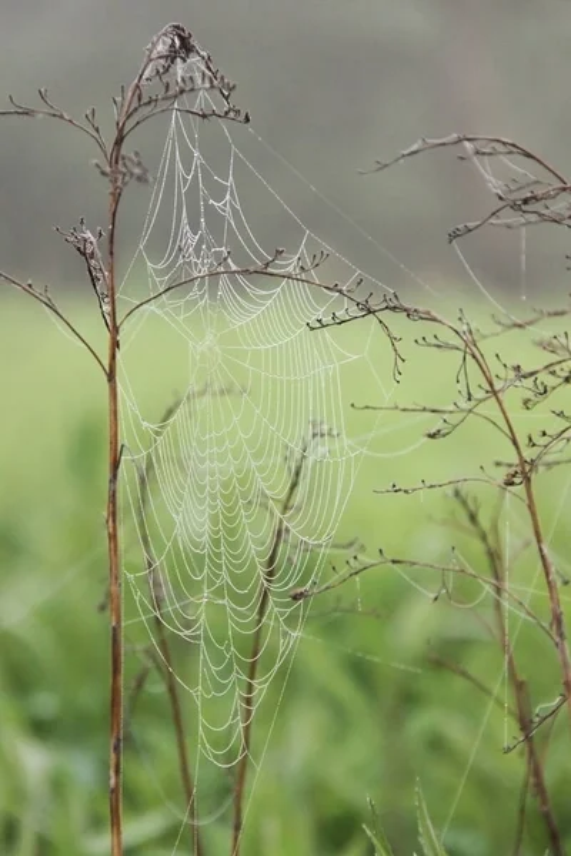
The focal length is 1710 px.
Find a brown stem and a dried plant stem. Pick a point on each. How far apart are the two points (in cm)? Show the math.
Brown stem: pixel (164, 646), depth ≈ 90.2 cm
Dried plant stem: pixel (513, 674), depth ≈ 89.2 cm
Gap across the image ≈ 18.3 cm
Depth gap = 90.2 - 89.2 = 1.0 cm
Straight-line distance = sqrt(gap across the image^2 + depth gap^2) = sqrt(18.3^2 + 1.0^2) = 18.3 cm
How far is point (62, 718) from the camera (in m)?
1.18
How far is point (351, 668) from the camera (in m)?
1.17
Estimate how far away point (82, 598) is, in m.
1.25
